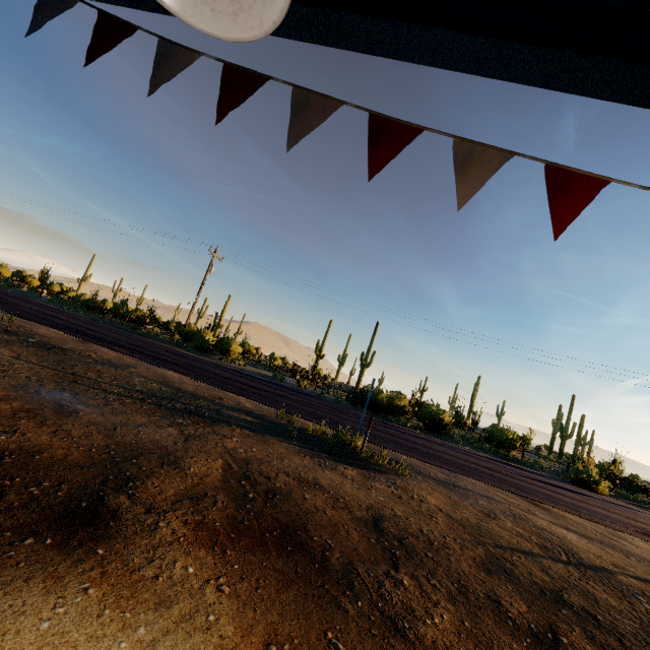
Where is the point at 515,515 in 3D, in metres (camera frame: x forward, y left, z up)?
(6.75, -3.95, -3.95)

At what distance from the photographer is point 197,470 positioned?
4.14 metres

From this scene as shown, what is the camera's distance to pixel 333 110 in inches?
75.5

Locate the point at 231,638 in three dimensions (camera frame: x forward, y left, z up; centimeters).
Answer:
(203, 59, -196)

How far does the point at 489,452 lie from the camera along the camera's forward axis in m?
19.6

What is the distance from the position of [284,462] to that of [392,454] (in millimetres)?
4398

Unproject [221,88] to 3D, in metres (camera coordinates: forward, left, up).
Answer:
(2.02, 0.64, 1.47)

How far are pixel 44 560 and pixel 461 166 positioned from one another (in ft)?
11.8

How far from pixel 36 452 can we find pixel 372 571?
145 inches

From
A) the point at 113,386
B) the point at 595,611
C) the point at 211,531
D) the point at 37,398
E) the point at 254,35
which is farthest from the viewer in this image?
the point at 113,386

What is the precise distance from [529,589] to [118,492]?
191 inches

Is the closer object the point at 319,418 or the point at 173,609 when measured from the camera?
the point at 173,609

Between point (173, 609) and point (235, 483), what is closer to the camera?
point (173, 609)

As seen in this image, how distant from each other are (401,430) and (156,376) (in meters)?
11.3

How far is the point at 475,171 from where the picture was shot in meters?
1.77

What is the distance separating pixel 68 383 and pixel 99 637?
5.46m

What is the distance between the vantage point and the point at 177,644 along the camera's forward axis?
1890 millimetres

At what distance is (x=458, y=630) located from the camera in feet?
9.37

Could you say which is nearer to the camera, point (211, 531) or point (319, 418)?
point (211, 531)

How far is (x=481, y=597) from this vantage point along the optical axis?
346cm

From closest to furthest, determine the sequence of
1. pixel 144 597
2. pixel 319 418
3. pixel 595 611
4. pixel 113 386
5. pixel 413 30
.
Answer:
pixel 413 30 < pixel 144 597 < pixel 595 611 < pixel 113 386 < pixel 319 418

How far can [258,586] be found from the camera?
8.38ft

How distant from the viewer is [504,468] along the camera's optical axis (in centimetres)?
1385
